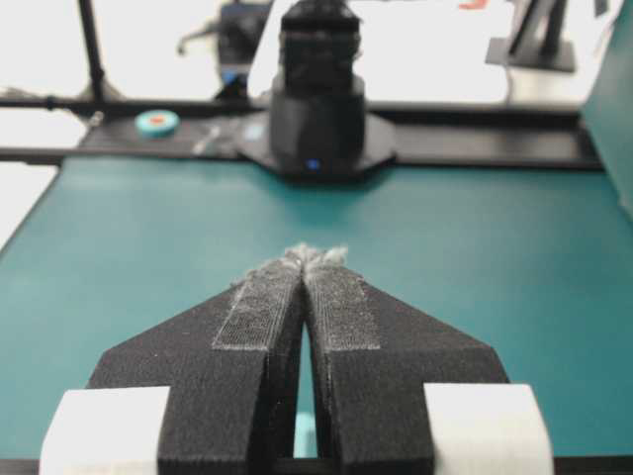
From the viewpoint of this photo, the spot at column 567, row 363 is 20.5 inches away.
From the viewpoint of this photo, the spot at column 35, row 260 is 24.7 inches away.
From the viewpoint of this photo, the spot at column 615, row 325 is 22.2 inches away.
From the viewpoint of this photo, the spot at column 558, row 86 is 43.3 inches away.
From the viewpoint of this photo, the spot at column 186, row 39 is 49.6 inches away.
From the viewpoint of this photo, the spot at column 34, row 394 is 18.8 inches away.
